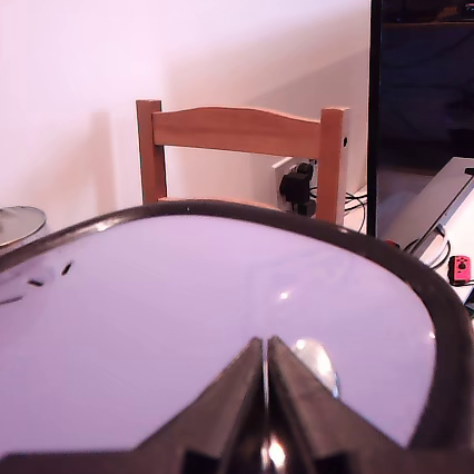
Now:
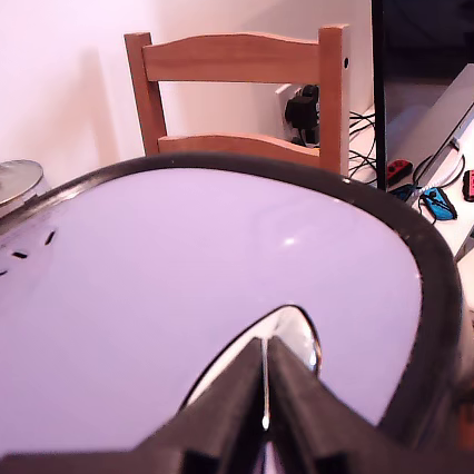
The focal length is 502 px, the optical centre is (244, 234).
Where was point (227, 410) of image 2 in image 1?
on the gripper
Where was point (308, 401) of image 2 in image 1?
on the gripper
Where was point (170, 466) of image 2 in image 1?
on the gripper
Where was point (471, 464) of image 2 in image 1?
on the gripper
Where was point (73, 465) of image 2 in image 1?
on the gripper
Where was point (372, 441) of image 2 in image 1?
on the gripper
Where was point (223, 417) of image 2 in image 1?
on the gripper
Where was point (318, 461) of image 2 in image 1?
on the gripper
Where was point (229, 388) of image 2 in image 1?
on the gripper
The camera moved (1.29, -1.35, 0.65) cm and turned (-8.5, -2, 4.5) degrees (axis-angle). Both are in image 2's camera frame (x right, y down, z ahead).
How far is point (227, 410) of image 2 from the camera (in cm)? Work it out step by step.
In image 1: it moves with the camera, so can't triangulate
Depth ≈ 9.2 cm
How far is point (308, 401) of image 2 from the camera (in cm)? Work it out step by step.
In image 1: it moves with the camera, so can't triangulate
Depth ≈ 9.5 cm
